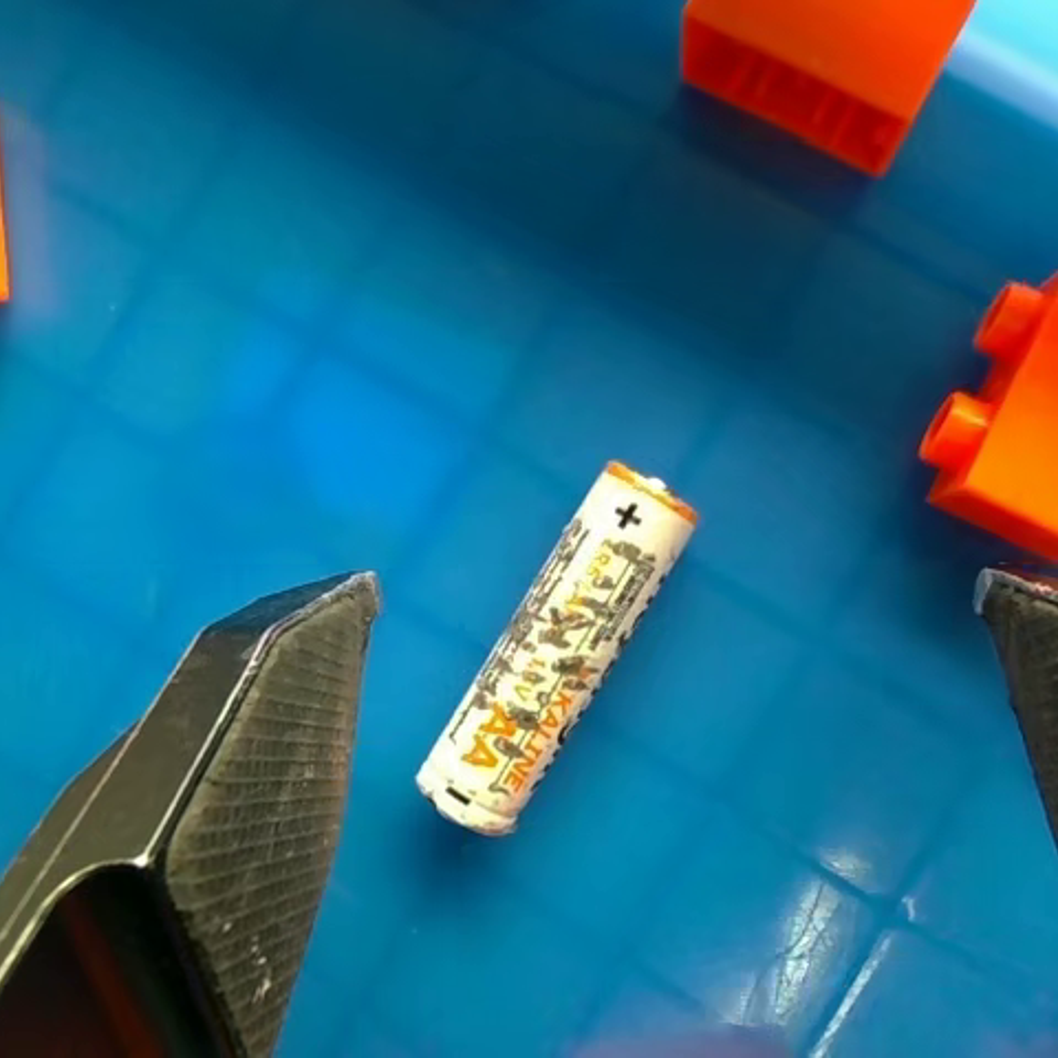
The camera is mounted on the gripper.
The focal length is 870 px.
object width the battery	15 mm
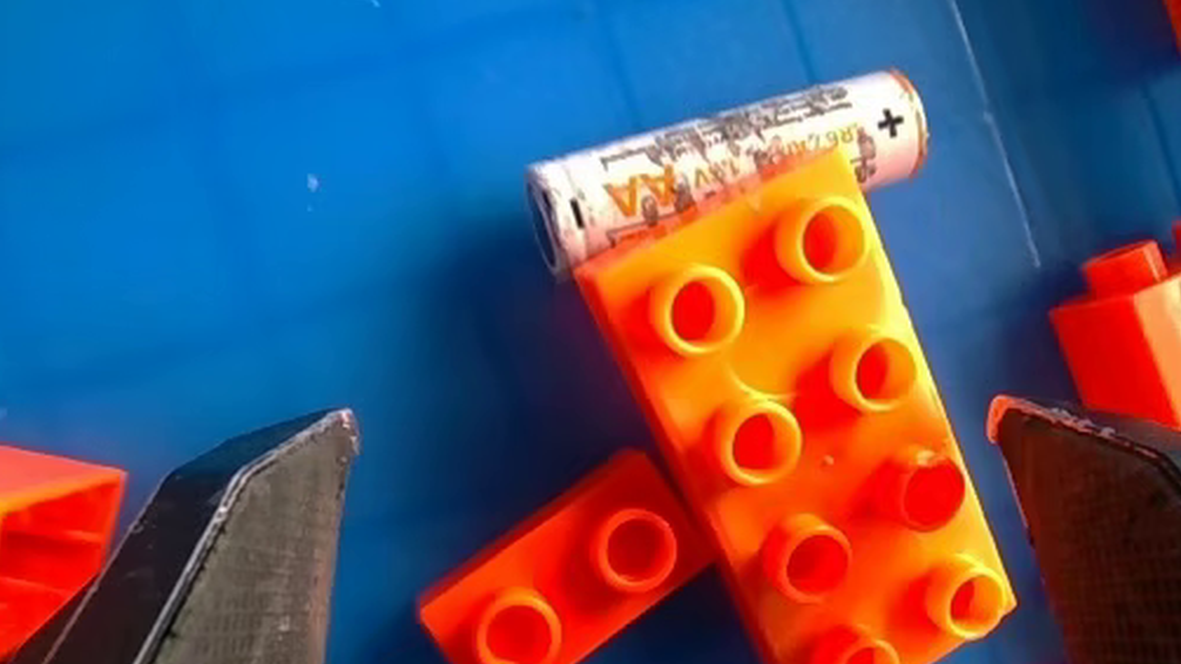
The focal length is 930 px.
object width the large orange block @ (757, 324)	31 mm
